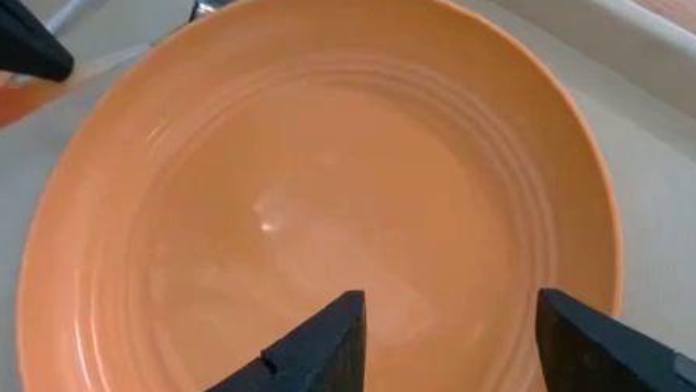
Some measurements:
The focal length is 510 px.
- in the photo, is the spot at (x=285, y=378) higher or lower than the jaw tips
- lower
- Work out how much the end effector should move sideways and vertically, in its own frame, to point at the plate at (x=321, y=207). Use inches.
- left: 2.1 inches, down: 0.9 inches
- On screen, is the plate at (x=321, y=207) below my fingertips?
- no
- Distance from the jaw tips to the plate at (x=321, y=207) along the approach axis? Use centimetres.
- 13.2 centimetres
